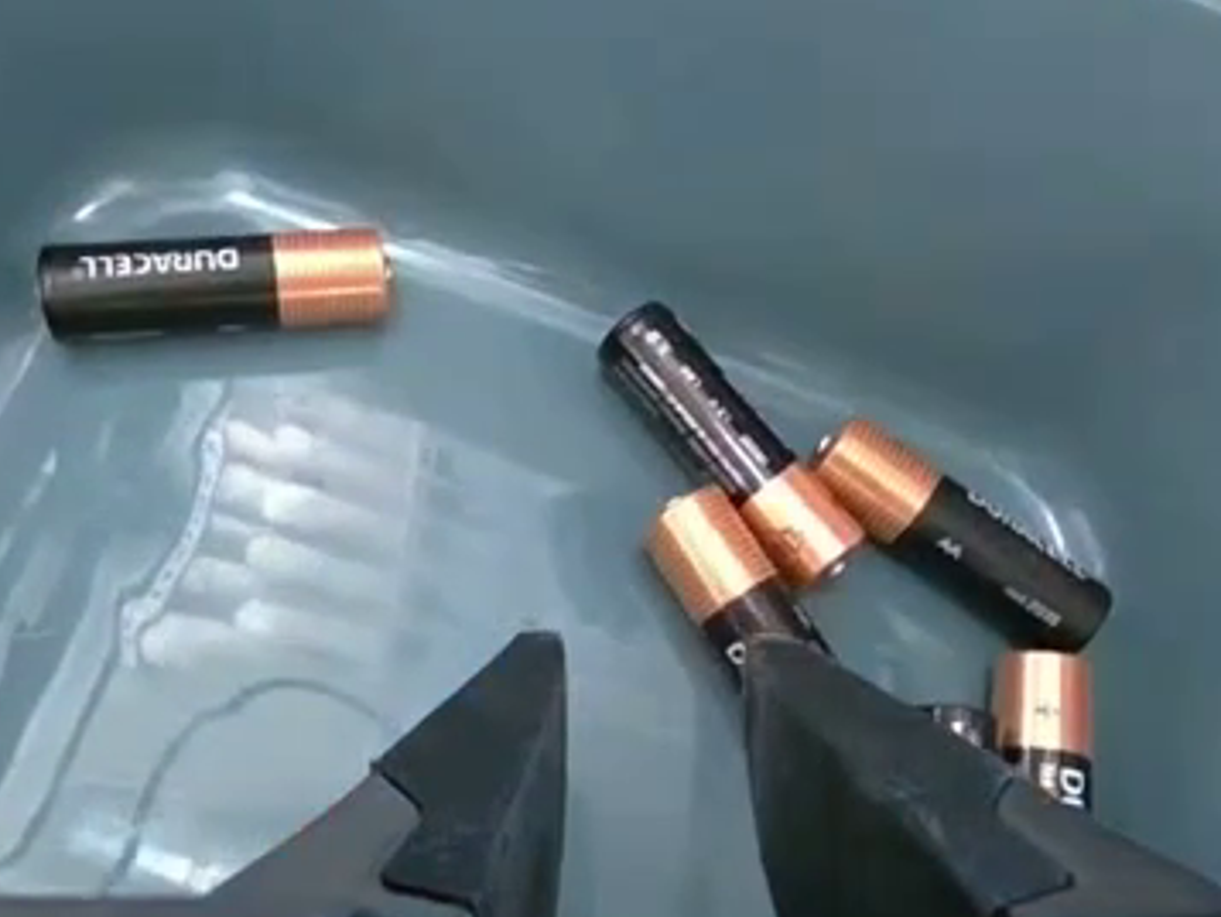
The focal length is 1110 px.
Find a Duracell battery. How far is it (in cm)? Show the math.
Location: (931, 521)
Edges: (825, 446), (1090, 635)
Size in pixels = √((1090 − 825)² + (635 − 446)²) = 325 px
True size ≈ 4.8 cm
Distance = focal length × true size / size in pixels = 1110 × 4.8 / 325 = 16.4 cm
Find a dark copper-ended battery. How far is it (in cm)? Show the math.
Location: (261, 282)
Edges: (39, 290), (387, 276)
Size in pixels = √((387 − 39)² + (290 − 276)²) = 348 px
True size ≈ 4.9 cm
Distance = focal length × true size / size in pixels = 1110 × 4.9 / 348 = 15.6 cm
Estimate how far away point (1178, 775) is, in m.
0.155
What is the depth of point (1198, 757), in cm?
15.4
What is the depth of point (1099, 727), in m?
0.163
